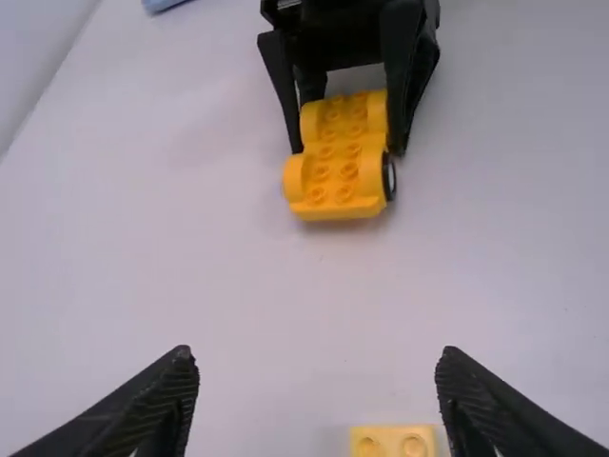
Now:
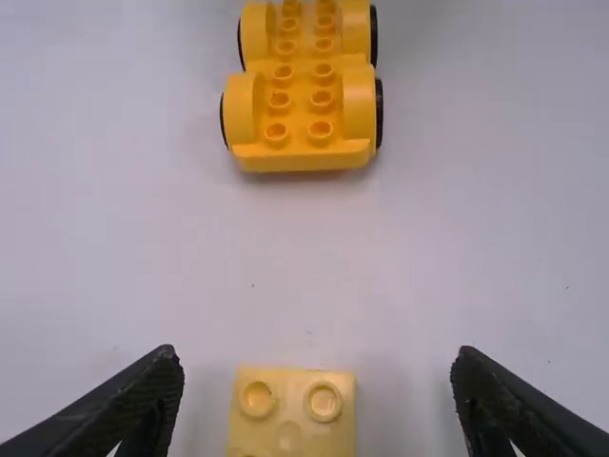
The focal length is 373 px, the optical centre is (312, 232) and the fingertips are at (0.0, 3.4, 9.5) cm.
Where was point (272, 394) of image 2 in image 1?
[377, 446]
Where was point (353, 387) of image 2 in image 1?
[432, 436]
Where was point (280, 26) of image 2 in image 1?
[327, 117]
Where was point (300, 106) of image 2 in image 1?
[333, 175]
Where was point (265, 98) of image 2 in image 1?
[311, 171]
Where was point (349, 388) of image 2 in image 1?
[430, 437]
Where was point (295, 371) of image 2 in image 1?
[390, 427]
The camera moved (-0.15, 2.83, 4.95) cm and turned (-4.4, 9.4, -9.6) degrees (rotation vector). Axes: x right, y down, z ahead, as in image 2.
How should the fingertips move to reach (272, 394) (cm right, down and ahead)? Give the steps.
In image 1: (377, 446)
Lens distortion: small, but the shift is too small to rely on once the turn is undone
Depth by eye ≈ 9.3 cm
Right of the camera = (x − centre x) × depth / focal length = (272 − 312) × 9.3 / 373 = -1.0 cm
Down from the camera = (y − centre y) × depth / focal length = (394 − 232) × 9.3 / 373 = 4.0 cm
From the fingertips = (right, down, depth) − fingertips = (-1.0, 4.0, 9.3) − (0.0, 3.4, 9.5) = (-1.0, 0.6, -0.2) cm
Is that point where the fingertips would close? yes
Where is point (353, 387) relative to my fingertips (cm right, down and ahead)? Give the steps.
In image 1: (432, 436)
Lens distortion: small, but the shift is too small to rely on once the turn is undone
Depth by eye ≈ 9.6 cm
Right of the camera = (x − centre x) × depth / focal length = (353 − 312) × 9.6 / 373 = 1.1 cm
Down from the camera = (y − centre y) × depth / focal length = (387 − 232) × 9.6 / 373 = 4.0 cm
From the fingertips = (right, down, depth) − fingertips = (1.1, 4.0, 9.6) − (0.0, 3.4, 9.5) = (1.1, 0.6, 0.1) cm
Is that point where the fingertips would close? yes
